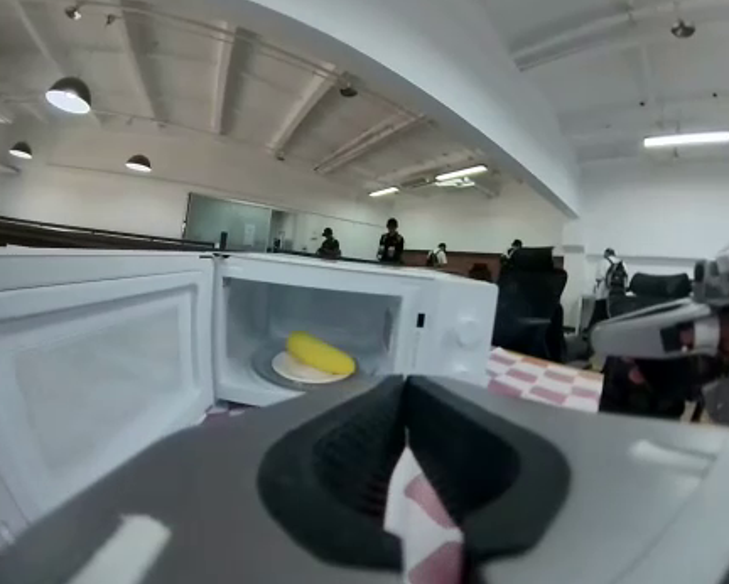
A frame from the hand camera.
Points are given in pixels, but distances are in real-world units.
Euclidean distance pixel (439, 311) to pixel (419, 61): 181 cm
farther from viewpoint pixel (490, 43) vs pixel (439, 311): pixel (490, 43)
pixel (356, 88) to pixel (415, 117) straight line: 111 cm
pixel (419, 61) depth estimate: 125 cm
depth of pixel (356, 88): 244 cm
